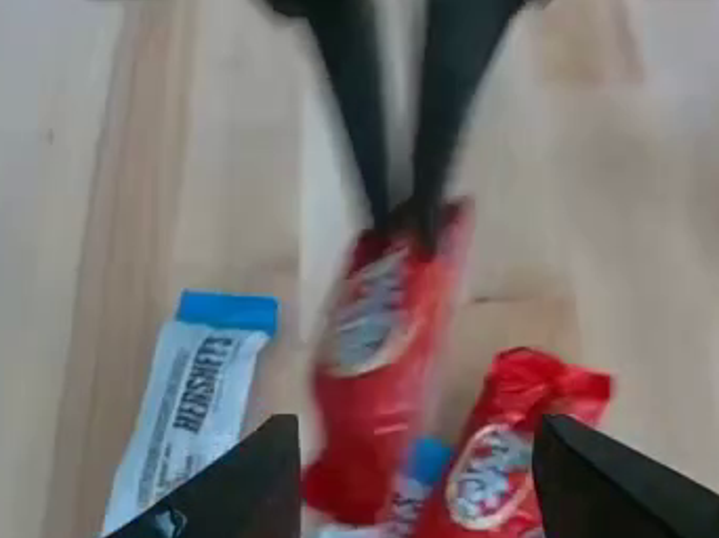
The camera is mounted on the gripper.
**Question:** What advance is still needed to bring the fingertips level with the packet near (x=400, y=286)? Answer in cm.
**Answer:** 3.6

